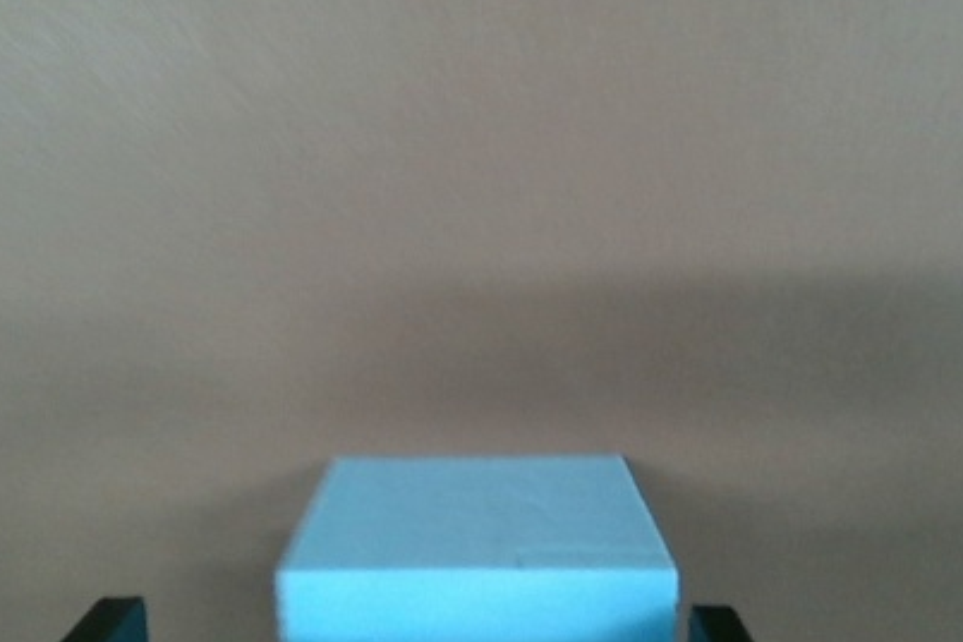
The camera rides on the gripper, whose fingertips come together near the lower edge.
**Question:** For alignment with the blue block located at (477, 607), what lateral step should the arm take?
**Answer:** Right 0.9 centimeters.

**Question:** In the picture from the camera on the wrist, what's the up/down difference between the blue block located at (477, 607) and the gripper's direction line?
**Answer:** Up 1.2 centimeters.

